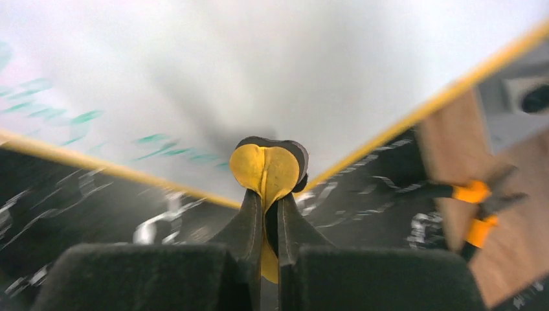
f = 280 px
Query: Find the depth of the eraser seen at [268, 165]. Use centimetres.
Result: 12.2 centimetres
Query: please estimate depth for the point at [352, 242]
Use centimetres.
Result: 27.7 centimetres
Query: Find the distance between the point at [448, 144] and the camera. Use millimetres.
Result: 267 millimetres
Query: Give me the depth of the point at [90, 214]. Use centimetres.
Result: 22.4 centimetres
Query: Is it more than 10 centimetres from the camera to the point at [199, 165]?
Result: yep
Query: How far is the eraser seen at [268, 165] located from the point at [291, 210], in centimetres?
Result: 2.3 centimetres
